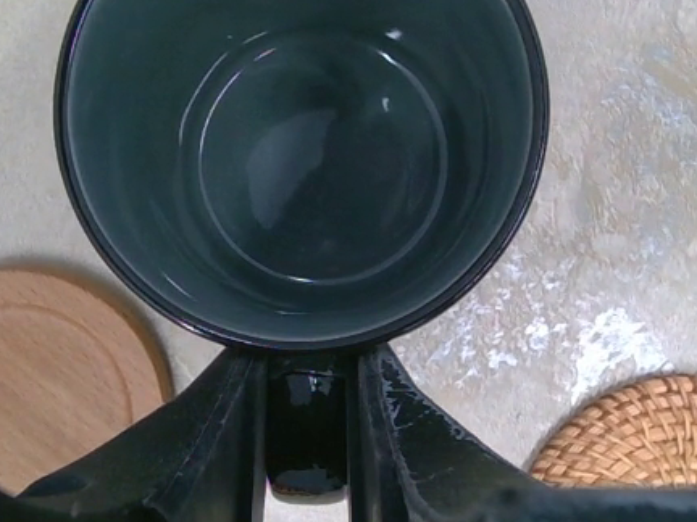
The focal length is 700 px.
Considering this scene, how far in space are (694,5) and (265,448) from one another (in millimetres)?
196

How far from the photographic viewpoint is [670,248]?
0.731 ft

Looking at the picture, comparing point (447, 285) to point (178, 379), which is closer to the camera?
point (447, 285)

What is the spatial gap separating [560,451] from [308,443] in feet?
0.41

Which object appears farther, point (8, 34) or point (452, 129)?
point (8, 34)

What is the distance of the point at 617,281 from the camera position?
222 mm

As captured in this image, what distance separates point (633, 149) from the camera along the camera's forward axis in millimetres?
220

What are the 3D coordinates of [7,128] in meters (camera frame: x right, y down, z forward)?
(-0.103, -0.040, 0.205)

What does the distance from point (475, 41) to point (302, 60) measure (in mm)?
40

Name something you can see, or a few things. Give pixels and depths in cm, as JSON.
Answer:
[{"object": "dark grey-green cup", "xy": [300, 102], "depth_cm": 15.5}, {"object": "wooden coaster", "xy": [10, 376], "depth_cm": 20.6}]

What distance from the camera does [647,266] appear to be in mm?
223

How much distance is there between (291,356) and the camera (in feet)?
0.40

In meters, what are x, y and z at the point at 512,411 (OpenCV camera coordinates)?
(0.052, 0.048, 0.223)

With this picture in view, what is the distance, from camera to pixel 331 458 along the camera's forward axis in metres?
0.13

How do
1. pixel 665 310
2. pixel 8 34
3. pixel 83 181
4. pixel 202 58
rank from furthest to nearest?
pixel 665 310
pixel 8 34
pixel 202 58
pixel 83 181

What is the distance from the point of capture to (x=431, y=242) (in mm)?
153

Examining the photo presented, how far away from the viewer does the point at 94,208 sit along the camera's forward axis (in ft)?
0.40

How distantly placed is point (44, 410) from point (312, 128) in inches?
4.81
